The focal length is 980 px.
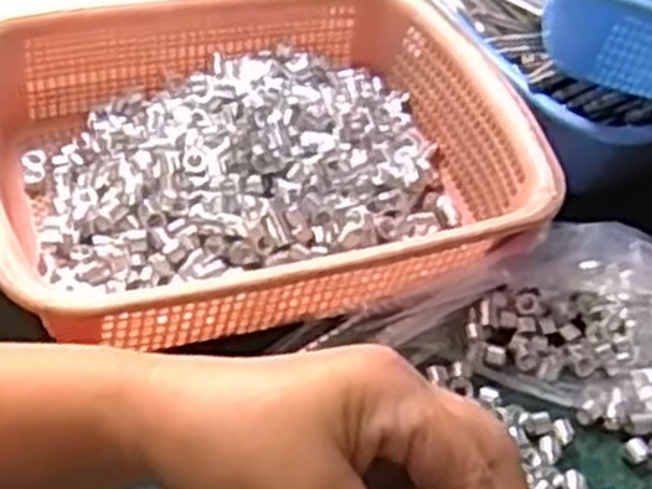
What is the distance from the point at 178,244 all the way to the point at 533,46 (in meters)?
0.253

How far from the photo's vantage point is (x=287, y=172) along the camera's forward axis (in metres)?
0.514

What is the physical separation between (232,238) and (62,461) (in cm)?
19.2

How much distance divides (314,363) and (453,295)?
197 millimetres

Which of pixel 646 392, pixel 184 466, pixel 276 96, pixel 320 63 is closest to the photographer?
pixel 184 466

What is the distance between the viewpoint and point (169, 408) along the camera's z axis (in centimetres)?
31.1

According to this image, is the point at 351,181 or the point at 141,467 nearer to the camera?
the point at 141,467

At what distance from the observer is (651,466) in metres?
0.484

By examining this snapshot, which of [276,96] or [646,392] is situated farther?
[276,96]

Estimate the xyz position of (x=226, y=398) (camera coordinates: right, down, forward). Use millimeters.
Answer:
(-32, 49, 311)

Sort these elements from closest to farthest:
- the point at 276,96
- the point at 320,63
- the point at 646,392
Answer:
the point at 646,392 < the point at 276,96 < the point at 320,63

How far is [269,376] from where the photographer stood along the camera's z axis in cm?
31.6

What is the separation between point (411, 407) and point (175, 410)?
0.244 ft

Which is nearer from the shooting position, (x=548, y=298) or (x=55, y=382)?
(x=55, y=382)

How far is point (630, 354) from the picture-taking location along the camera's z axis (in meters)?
0.508

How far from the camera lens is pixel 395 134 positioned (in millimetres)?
589

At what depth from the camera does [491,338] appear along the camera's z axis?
515 mm

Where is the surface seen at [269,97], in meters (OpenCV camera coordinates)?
(-0.032, -0.083, 0.550)

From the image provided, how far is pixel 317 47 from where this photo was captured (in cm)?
61.2

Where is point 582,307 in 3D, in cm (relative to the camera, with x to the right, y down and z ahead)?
(13.7, 3.4, 53.1)

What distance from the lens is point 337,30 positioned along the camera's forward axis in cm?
60.7

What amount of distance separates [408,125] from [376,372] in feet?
1.011

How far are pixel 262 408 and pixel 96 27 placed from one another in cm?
31.4
